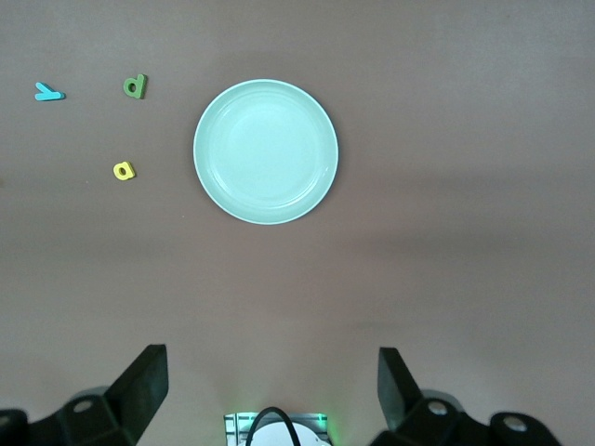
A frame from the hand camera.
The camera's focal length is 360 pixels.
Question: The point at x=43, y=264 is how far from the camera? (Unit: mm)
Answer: approx. 575mm

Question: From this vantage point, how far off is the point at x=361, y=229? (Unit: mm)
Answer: approx. 560mm

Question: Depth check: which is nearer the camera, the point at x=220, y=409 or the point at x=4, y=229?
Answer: the point at x=4, y=229

